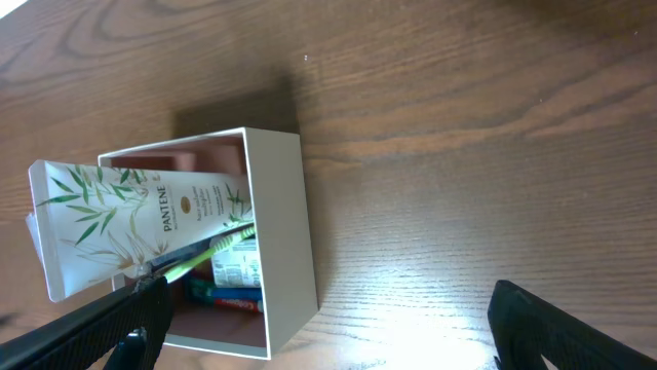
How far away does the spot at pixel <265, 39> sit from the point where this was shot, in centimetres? 35.8
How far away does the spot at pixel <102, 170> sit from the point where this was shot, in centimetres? 20.5
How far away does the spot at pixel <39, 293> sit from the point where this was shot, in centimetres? 56.9
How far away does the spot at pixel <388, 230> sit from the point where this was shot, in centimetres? 31.7
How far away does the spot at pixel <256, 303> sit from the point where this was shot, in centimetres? 35.4
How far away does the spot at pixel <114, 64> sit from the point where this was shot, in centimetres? 45.5
